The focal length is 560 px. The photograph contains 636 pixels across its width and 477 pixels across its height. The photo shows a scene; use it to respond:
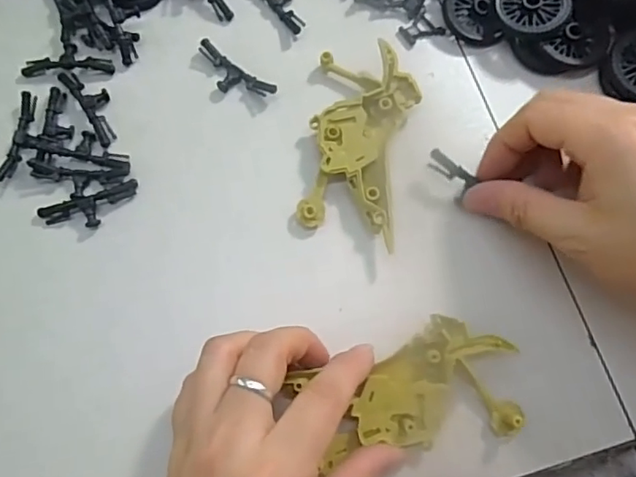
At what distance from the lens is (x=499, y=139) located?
255 millimetres

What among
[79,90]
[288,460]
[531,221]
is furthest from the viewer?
[79,90]

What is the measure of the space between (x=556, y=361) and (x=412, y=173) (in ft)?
0.354

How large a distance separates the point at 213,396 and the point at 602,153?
173 millimetres

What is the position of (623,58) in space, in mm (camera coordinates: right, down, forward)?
(151, -90, 282)

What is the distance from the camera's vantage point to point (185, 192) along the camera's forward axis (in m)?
0.272

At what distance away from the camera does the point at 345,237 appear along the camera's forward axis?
0.270 meters

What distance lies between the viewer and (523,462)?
25.1cm

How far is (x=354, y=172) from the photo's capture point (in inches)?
10.45

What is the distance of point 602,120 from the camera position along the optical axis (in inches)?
8.53

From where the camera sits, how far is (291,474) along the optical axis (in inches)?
7.43

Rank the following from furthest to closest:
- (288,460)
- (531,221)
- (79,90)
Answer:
(79,90) > (531,221) > (288,460)

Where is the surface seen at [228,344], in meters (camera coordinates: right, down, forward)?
(-0.036, 0.042, 0.222)

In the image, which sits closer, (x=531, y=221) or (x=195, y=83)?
(x=531, y=221)

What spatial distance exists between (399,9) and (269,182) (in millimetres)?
122

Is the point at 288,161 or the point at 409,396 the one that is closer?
the point at 409,396

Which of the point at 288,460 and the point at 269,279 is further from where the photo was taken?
the point at 269,279

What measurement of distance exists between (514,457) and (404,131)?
15.7 centimetres

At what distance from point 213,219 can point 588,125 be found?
16.7cm

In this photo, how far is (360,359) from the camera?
234 mm

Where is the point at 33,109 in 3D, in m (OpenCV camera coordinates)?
(-0.147, -0.067, 0.274)

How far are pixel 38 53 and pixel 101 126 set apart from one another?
0.058m

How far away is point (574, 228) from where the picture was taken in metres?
0.233
